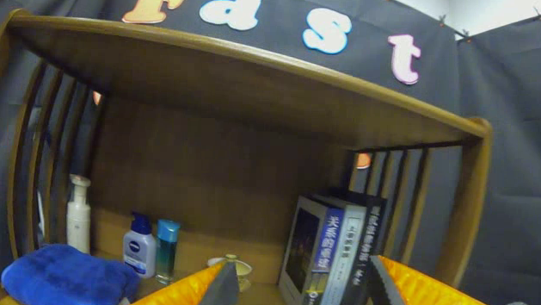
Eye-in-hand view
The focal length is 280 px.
1. Depth ordering question: the point at (98, 46) in front of the point at (390, 195) relative to the camera? Answer yes or no.
yes
2. Depth ordering question: the point at (115, 270) in front of the point at (347, 3) relative to the camera? Answer yes or no.
yes
3. Depth ordering question: the point at (507, 100) in front of the point at (158, 275) relative to the camera? Answer yes or no.
no
4. If I'm looking through this camera, how far away is the point at (454, 169) (meters)? A rough figure will do.
1.06 metres
5. Estimate the true distance between the point at (454, 169) and the point at (390, 195). Answer in meters. A rough figure will do.
0.87 metres
